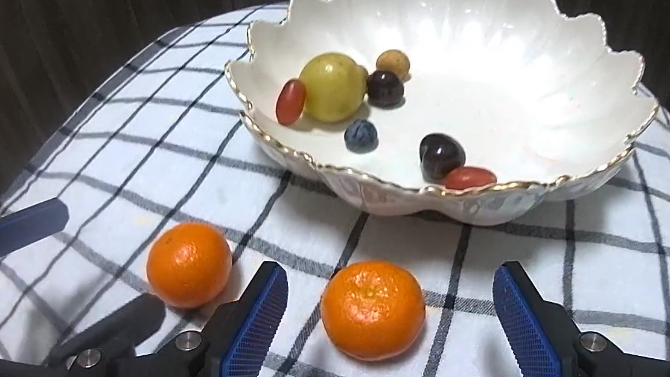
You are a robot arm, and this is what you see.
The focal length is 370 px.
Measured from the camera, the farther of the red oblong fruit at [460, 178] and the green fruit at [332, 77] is the green fruit.
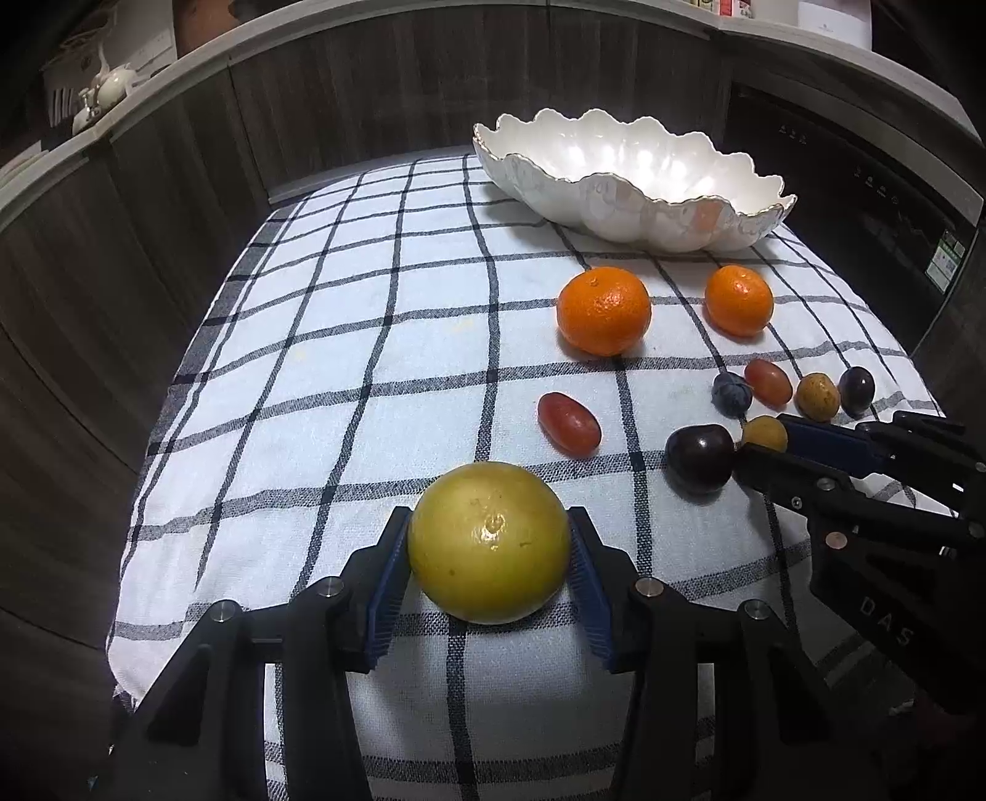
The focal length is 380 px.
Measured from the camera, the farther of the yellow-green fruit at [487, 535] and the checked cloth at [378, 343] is the checked cloth.
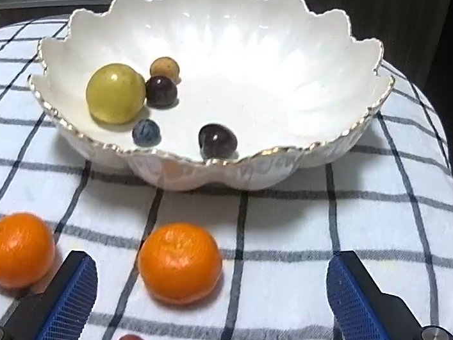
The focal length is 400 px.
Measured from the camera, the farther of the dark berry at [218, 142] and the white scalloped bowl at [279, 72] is the white scalloped bowl.
